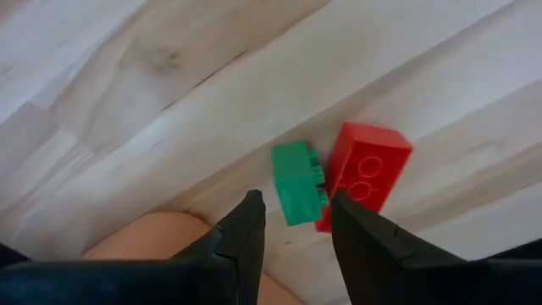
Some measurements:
is the green block located at x=298, y=173 thinner than 40 mm across
Reply YES or NO. YES
Before I go further, how long is the green block located at x=298, y=173? Measure in mm. A rough figure will do. ~42 mm
Straight-line distance, the green block located at x=298, y=173 to the red block located at x=373, y=148? Measure in mm. A rough figure will do. ~39 mm
